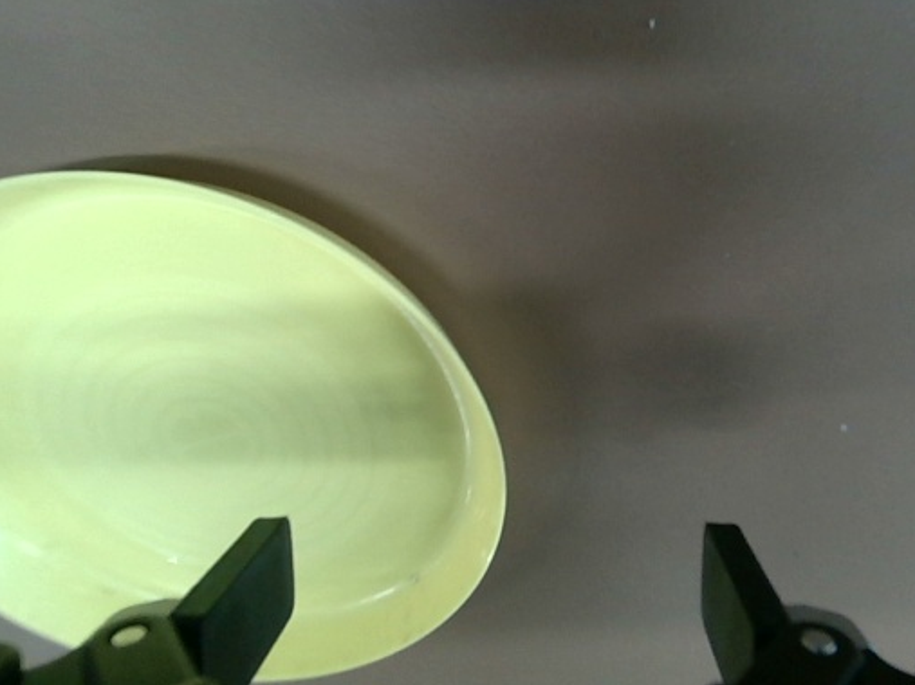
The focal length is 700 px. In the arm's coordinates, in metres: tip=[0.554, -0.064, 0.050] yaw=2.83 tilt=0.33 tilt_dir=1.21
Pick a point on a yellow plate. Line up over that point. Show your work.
Yellow plate: pixel (194, 366)
Where the gripper would land: (514, 406)
Gap right in the image: about -0.093 m
Gap up in the image: about 0.016 m
Image right, in the arm's axes = (cos(yaw), sin(yaw)) = (cos(2.83), sin(2.83)) = (-0.952, 0.307)
Image up, in the arm's axes = (-sin(yaw), cos(yaw)) = (-0.307, -0.952)
Move = gap right * image right + gap up * image up = -0.093 * (-0.952, 0.307) + 0.016 * (-0.307, -0.952) = (0.084, -0.044) m
New position = tip + move = (0.554, -0.064) + (0.084, -0.044) = (0.638, -0.108) m
Distance to move = sqrt(0.084^2 + (-0.044)^2) = 0.095 m
Lined up to begin with (within 0.02 m)? 0.095 >= 0.02, so no
